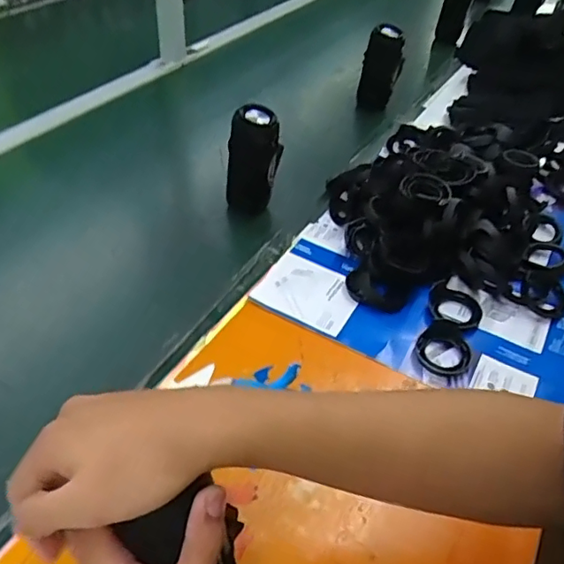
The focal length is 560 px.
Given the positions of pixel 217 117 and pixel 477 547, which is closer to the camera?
pixel 477 547

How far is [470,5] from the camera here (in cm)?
139.4

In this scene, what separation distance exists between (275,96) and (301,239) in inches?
24.19

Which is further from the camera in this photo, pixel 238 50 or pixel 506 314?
pixel 238 50

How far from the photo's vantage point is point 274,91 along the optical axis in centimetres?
126.3

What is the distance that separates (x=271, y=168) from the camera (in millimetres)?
795

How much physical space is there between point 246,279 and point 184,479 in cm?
39.2

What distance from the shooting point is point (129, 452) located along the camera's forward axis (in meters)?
0.312

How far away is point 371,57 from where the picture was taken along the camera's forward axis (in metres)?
1.040

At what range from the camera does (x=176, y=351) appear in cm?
62.3

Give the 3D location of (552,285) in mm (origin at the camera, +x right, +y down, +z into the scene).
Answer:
(351, 4, 727)

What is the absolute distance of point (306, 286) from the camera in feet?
2.298

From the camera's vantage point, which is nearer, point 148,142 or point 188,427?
point 188,427

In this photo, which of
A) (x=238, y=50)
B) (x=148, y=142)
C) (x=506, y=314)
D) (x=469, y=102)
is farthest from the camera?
(x=148, y=142)

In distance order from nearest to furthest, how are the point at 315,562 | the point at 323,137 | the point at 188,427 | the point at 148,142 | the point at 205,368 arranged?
the point at 188,427
the point at 315,562
the point at 205,368
the point at 323,137
the point at 148,142

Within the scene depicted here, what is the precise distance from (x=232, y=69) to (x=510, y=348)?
92.6 centimetres

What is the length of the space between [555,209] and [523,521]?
0.592 meters

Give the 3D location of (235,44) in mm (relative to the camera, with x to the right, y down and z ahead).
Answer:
(-107, -546, 1288)

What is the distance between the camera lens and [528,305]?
69.3 centimetres

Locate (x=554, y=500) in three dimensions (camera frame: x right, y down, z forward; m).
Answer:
(0.183, 0.147, 0.376)

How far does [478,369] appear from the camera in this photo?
623 mm

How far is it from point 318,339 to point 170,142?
3.145ft

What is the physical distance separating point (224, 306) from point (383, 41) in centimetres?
63.0
